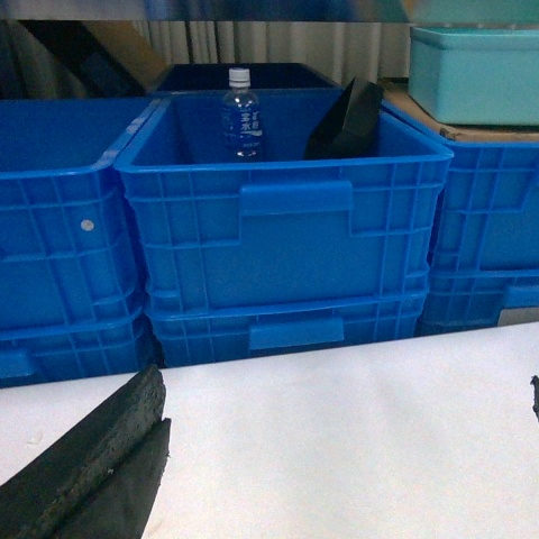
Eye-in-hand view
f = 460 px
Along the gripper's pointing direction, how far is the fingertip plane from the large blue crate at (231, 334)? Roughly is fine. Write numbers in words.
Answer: three hundred sixteen millimetres
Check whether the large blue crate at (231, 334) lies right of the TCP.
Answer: no
